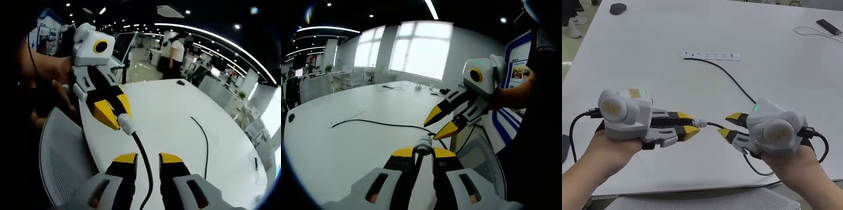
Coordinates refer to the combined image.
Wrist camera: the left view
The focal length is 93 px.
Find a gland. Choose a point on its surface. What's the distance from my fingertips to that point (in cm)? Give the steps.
Where the fingertips would meet: at (147, 150), depth ≈ 12.5 cm
Gland: at (124, 123), depth ≈ 12.3 cm
Ahead = object depth - fingertip depth = 12.3 - 12.5 = -0.2 cm
Right of the fingertips ≈ -3.2 cm
Down from the fingertips ≈ -4.2 cm
Total distance = sqrt(ahead^2 + right^2 + down^2) = sqrt((-0.2)^2 + (-3.2)^2 + (-4.2)^2) = 5.3 cm
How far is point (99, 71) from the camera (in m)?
0.15
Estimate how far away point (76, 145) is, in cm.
24.1
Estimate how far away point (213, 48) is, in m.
3.72
